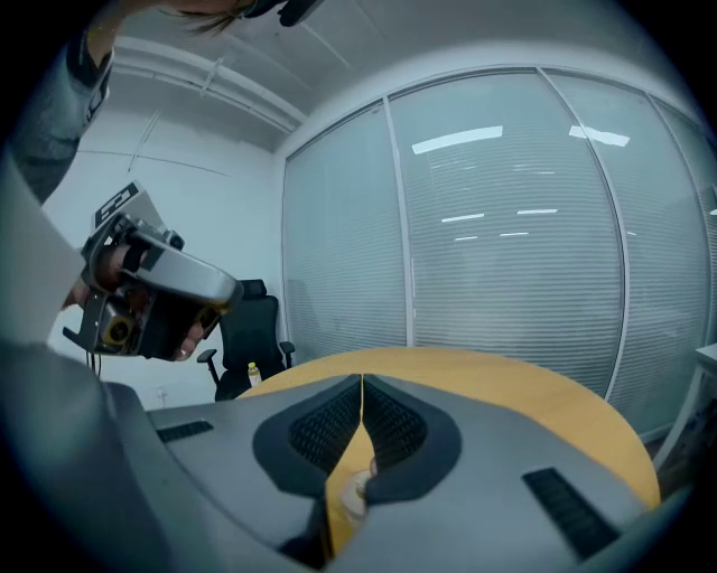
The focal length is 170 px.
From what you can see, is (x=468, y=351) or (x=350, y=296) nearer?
(x=468, y=351)

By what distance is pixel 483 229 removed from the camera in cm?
63.8

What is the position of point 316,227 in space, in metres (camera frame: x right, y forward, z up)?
(-0.327, 1.181, 0.452)

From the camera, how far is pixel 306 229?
124.0 centimetres

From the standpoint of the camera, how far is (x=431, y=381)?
0.471m

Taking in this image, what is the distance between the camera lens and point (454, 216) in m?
0.703

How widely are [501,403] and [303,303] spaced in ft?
4.230

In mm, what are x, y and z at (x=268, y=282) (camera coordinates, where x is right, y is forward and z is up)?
(-892, 1512, 64)

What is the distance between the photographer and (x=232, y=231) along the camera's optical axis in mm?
1245

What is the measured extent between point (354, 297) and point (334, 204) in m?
0.651

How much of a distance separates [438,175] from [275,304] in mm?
1488

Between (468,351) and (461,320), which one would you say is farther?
(461,320)

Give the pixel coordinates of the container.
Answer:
[356, 494]

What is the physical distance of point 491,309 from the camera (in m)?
0.637

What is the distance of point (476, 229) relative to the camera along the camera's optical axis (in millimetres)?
654

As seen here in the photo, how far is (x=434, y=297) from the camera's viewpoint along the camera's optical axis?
778mm

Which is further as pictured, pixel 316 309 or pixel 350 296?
pixel 316 309

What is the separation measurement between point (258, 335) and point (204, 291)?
4.653ft
